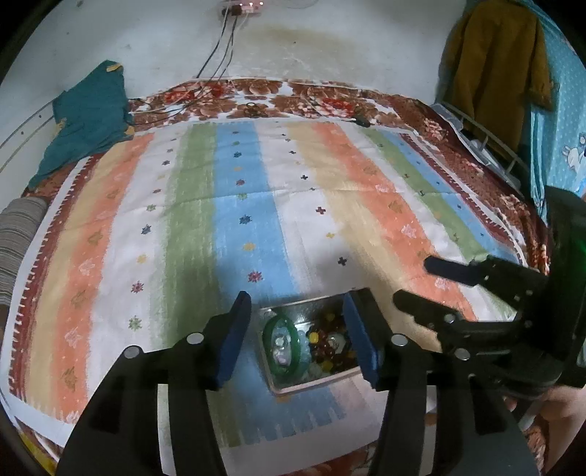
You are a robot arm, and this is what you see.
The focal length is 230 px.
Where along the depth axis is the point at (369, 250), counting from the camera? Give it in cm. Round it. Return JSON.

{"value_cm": 38}

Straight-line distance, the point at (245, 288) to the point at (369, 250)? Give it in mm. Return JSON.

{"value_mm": 220}

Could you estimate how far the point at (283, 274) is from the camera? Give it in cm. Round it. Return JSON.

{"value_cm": 33}

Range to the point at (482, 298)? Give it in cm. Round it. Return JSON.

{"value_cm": 34}

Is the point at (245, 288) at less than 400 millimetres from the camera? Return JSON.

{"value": true}

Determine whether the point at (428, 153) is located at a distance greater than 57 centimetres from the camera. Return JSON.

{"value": true}

